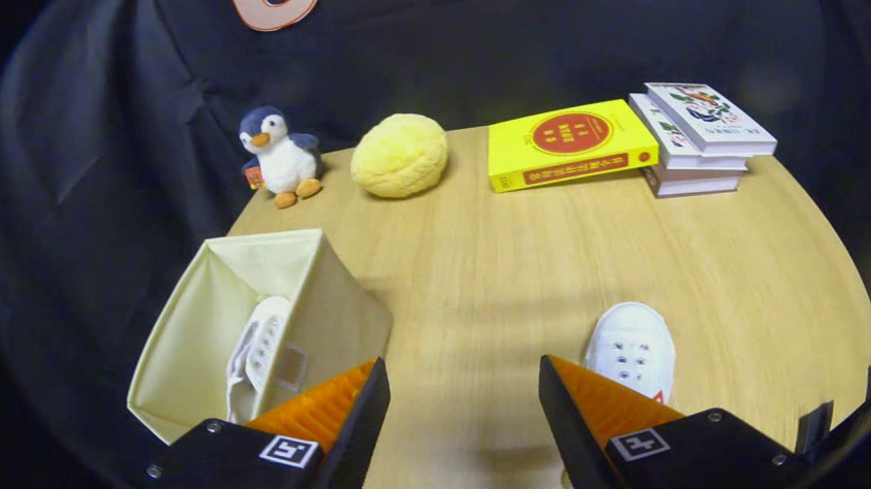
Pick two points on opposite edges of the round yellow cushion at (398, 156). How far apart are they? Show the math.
Actual size ≈ 16.1 cm
Endpoints: (351, 156), (448, 156)
Apparent size = 448 − 351 = 97 px
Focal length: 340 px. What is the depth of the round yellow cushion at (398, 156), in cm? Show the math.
Distance from the camera = focal length × actual size / apparent size = 340 × 16.1 / 97 = 56.4 cm
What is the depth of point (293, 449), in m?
0.063
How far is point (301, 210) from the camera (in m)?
0.624
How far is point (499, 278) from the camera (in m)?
0.419
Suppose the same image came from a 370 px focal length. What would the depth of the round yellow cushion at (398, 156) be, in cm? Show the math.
Distance from the camera = focal length × actual size / apparent size = 370 × 16.1 / 97 = 61.4 cm
